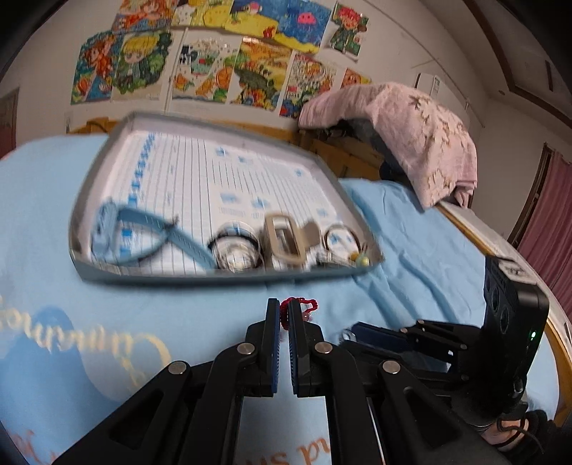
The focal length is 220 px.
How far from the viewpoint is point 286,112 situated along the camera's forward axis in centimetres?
97.1

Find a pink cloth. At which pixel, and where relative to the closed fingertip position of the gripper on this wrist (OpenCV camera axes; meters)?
[411,132], offset (0.356, -0.356, 0.339)

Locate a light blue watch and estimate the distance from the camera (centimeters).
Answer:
(143, 229), 16.8 centimeters

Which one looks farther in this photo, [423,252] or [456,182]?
[456,182]

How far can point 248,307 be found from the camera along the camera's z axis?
0.582 feet

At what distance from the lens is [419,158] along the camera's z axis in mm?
463

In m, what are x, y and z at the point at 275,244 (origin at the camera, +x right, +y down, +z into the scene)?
(-0.007, -0.004, 0.200)

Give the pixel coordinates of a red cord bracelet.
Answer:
(302, 305)

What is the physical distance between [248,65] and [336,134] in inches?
21.12

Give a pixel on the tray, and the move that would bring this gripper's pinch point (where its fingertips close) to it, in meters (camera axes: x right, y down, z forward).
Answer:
(179, 277), offset (-0.074, -0.014, 0.016)

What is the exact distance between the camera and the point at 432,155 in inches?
16.87

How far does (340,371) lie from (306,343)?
21 mm

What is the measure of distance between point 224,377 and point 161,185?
0.21 meters

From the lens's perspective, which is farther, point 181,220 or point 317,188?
point 317,188

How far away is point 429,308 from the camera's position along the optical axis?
0.754 ft

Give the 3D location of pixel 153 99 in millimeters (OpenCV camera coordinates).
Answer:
(-581, -670, 690)

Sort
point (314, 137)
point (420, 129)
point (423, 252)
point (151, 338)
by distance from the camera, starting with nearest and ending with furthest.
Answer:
point (151, 338)
point (423, 252)
point (420, 129)
point (314, 137)

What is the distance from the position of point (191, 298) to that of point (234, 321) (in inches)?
1.50

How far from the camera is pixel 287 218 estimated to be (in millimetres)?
232

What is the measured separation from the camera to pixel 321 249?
0.27m

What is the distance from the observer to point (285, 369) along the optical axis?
14.3 cm
